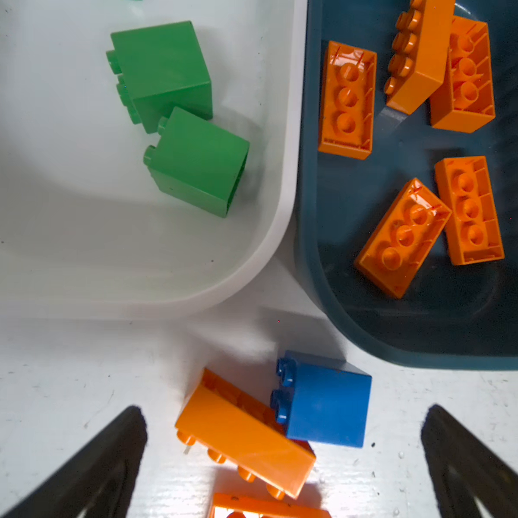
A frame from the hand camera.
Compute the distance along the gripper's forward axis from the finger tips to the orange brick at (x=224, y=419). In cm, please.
That'd be 2.3 cm.

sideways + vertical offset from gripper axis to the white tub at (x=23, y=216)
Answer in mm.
The gripper should go 131 mm left and 36 mm up.

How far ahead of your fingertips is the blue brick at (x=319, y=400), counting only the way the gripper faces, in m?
0.032 m or so.

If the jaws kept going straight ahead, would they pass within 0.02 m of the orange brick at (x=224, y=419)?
no

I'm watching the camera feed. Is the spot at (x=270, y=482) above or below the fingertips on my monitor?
The spot at (x=270, y=482) appears below the fingertips in the picture.

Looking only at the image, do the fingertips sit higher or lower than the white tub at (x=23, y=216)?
The fingertips are lower in the image.

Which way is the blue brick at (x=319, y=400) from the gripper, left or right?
right

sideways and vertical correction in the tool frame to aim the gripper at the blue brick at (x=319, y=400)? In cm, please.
You'd move 1.9 cm right and 3.3 cm down.

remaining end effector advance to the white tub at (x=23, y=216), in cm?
8.1 cm in the pointing direction.

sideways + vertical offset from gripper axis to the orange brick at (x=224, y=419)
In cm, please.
Move 2.4 cm left and 3.2 cm down.

